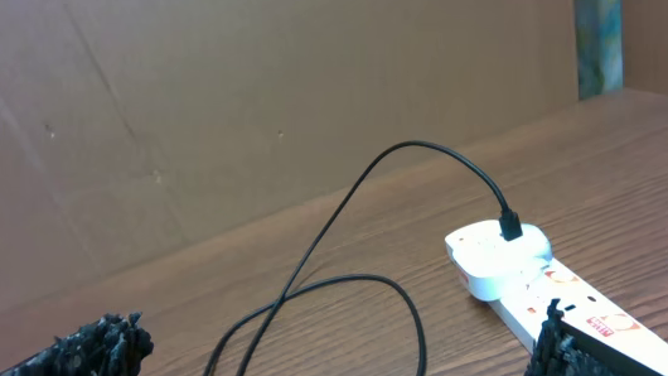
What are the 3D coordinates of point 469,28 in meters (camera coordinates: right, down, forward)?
(0.197, -0.232, 0.591)

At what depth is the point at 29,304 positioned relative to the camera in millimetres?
629

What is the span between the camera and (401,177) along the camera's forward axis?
0.611 meters

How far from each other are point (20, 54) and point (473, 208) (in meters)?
0.600

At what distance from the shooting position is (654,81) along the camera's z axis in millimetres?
590

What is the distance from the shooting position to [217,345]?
0.398m

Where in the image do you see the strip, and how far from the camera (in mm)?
[570, 304], 279 mm

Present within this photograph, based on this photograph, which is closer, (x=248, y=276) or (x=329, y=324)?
(x=329, y=324)

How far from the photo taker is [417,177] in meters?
0.593

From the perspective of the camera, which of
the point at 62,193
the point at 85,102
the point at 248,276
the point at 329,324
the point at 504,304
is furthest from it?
the point at 62,193

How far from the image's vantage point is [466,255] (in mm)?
319

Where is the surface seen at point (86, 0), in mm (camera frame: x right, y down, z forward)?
(-312, -236, 516)

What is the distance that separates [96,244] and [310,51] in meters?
0.433

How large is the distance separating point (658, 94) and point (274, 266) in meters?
0.601

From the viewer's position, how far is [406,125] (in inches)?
24.68

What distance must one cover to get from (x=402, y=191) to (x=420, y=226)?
0.334 feet

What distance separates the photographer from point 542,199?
0.446 m

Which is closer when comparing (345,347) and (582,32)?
(345,347)

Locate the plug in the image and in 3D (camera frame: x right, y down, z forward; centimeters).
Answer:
(509,227), at (13.2, 3.0, 30.3)
